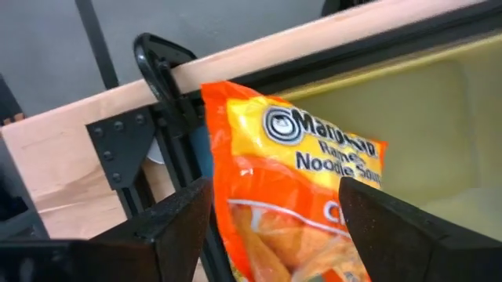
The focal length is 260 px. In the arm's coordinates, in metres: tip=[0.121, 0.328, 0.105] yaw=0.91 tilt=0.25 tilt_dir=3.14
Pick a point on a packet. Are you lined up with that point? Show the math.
Packet: at (285, 153)
Going straight down, the gripper lands at: (277, 185)
Gap right in the image ~ 0.003 m
Gap up in the image ~ 0.012 m
Image right, in the arm's axes = (cos(yaw), sin(yaw)) = (cos(0.91), sin(0.91)) = (0.614, 0.790)
Image up, in the arm's axes = (-sin(yaw), cos(yaw)) = (-0.790, 0.614)
Move = gap right * image right + gap up * image up = 0.003 * (0.614, 0.790) + 0.012 * (-0.790, 0.614) = (-0.008, 0.010) m
Target = tip + move = (0.121, 0.328) + (-0.008, 0.010) = (0.113, 0.338) m
Distance to move = sqrt((-0.008)**2 + 0.010**2) = 0.013 m
Lined up (within 0.02 m)? 0.013 < 0.02, so yes
